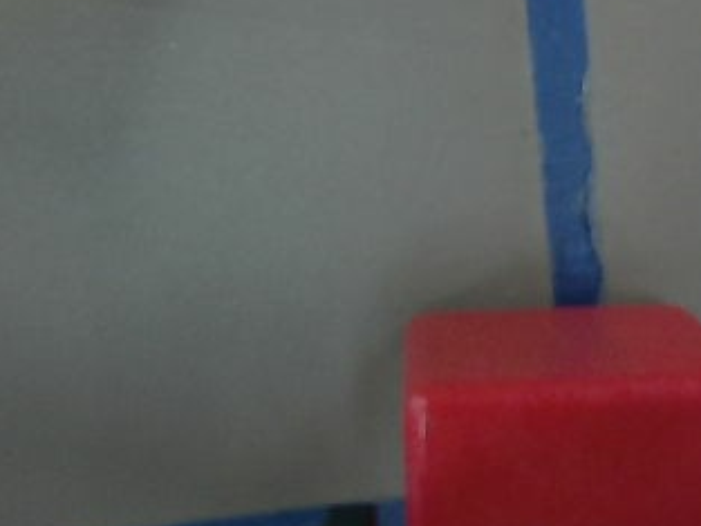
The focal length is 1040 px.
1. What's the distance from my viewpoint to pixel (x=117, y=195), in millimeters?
About 182 mm from the camera.
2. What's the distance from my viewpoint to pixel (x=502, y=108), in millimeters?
About 174 mm from the camera.
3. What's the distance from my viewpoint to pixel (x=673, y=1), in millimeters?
About 169 mm from the camera.
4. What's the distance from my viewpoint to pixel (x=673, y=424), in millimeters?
About 131 mm from the camera.
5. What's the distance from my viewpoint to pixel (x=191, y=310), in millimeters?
About 184 mm from the camera.
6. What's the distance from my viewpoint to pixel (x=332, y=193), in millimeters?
About 179 mm from the camera.
